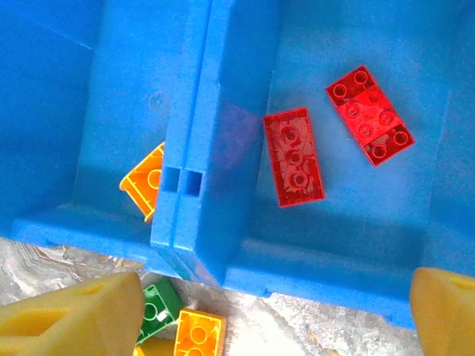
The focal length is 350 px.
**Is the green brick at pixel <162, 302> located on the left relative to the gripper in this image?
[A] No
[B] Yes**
[B] Yes

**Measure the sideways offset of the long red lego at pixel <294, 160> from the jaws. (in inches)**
Right 0.6 in.

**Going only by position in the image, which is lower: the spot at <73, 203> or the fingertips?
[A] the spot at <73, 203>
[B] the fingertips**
[B] the fingertips

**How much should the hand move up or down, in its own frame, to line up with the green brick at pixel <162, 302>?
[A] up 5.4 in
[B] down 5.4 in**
[B] down 5.4 in

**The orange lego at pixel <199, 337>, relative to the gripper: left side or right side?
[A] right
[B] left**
[B] left

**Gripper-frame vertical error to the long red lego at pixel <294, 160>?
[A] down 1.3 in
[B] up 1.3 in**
[A] down 1.3 in

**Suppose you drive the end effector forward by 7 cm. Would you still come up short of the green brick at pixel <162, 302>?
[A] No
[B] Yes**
[B] Yes

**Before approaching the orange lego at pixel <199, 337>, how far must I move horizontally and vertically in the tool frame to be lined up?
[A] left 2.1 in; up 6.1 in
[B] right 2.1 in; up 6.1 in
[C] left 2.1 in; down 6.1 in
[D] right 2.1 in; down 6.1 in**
[C] left 2.1 in; down 6.1 in

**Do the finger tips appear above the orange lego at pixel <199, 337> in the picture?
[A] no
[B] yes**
[B] yes

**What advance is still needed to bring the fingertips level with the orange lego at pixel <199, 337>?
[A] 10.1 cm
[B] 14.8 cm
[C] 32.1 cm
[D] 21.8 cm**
[A] 10.1 cm

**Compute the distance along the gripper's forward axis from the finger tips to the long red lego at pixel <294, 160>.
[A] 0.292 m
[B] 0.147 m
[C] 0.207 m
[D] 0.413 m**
[B] 0.147 m

